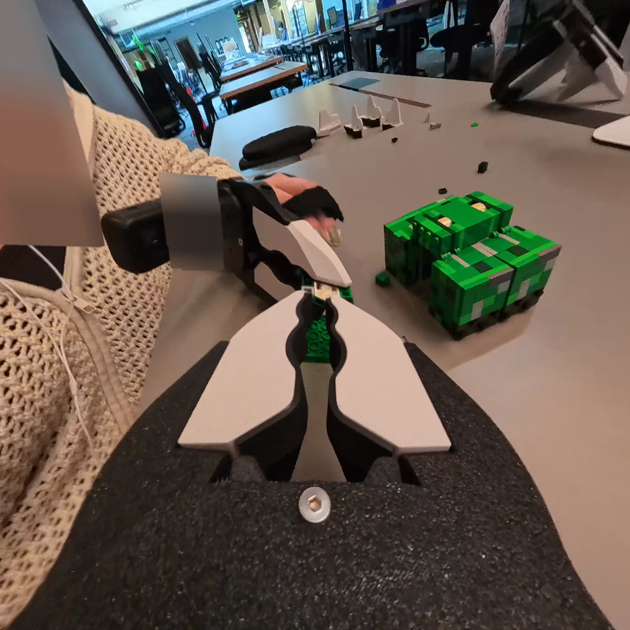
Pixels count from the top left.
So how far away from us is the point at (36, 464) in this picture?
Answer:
18.5 centimeters
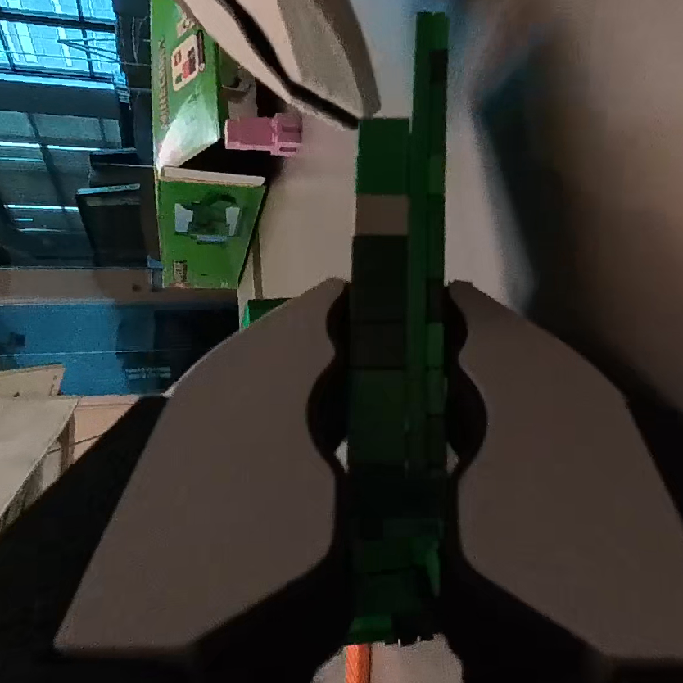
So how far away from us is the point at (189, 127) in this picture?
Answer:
43.2 centimeters
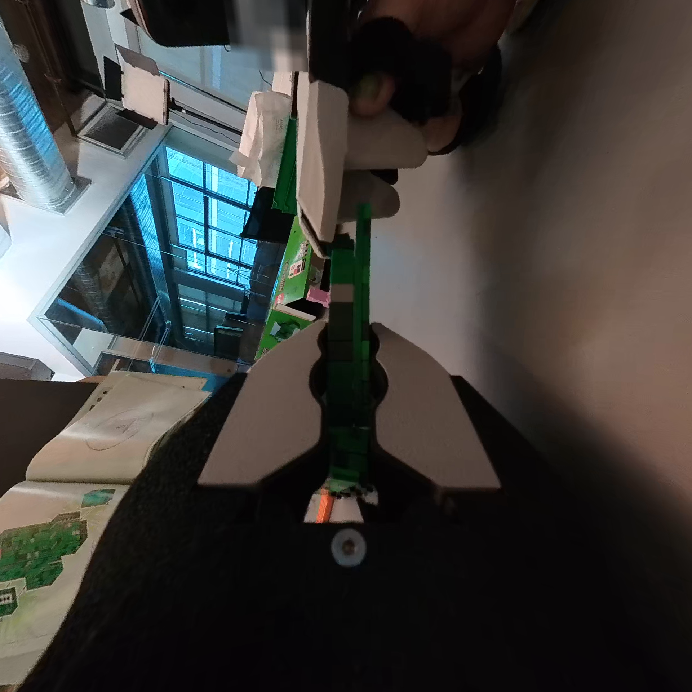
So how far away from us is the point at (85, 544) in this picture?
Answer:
32.7 centimeters
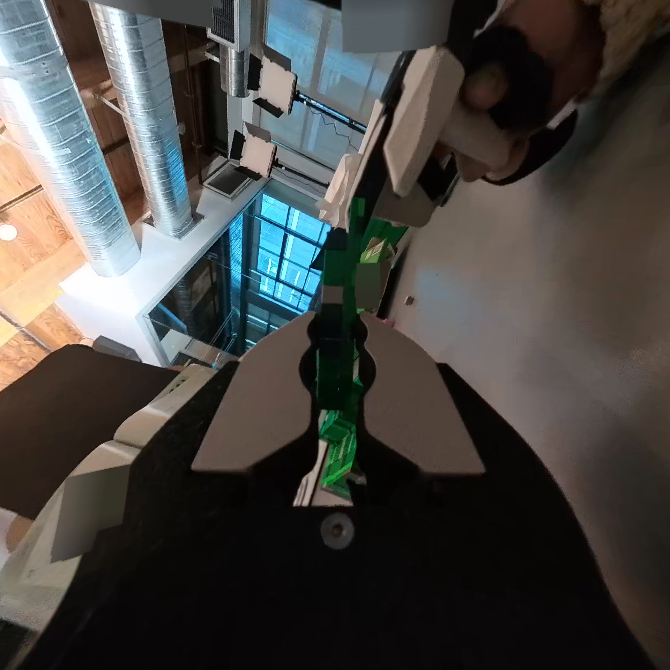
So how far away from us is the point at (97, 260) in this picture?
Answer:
258.1 centimeters
